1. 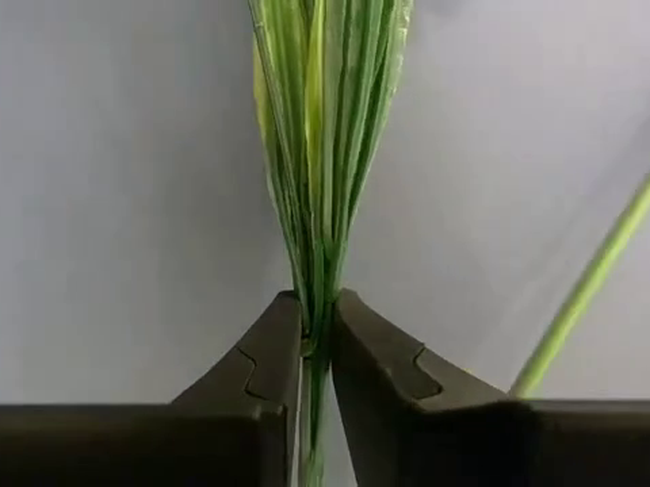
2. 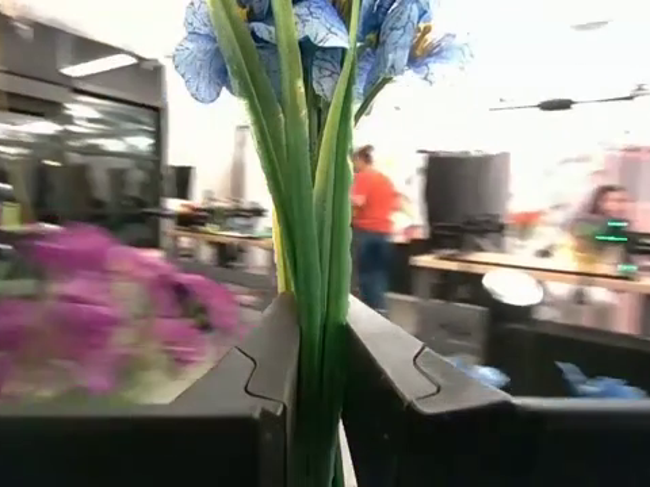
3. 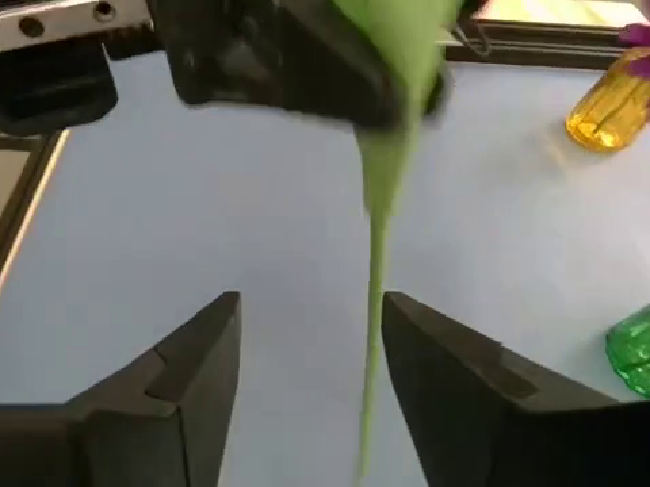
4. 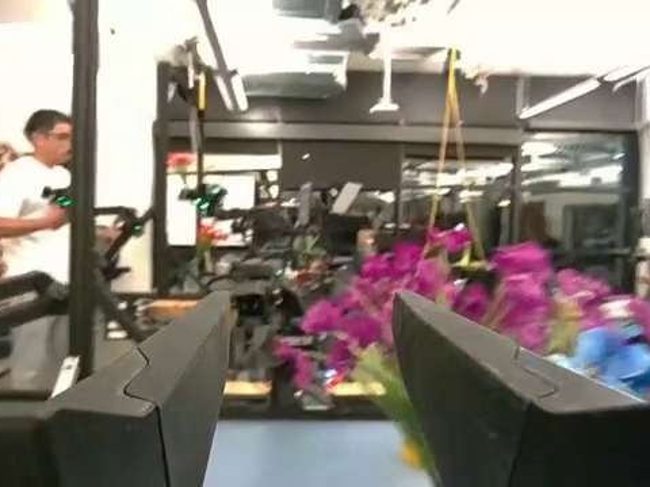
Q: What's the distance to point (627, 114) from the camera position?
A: ~415 cm.
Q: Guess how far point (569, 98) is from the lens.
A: ~413 cm.
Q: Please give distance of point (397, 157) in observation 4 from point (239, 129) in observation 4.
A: ~140 cm.
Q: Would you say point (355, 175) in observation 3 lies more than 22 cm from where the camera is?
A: Yes.
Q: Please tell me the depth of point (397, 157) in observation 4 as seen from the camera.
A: ~391 cm.
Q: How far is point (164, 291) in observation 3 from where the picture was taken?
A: ~33 cm.
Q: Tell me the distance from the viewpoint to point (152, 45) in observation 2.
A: ~418 cm.
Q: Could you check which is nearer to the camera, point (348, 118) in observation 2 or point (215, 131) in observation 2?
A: Point (348, 118) in observation 2.
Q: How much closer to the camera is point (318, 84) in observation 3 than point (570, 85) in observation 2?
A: 376 cm.
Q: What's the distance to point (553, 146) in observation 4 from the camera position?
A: ~417 cm.
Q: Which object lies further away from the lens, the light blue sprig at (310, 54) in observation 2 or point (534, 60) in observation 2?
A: Point (534, 60) in observation 2.
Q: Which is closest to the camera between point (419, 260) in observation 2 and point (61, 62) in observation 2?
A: Point (419, 260) in observation 2.
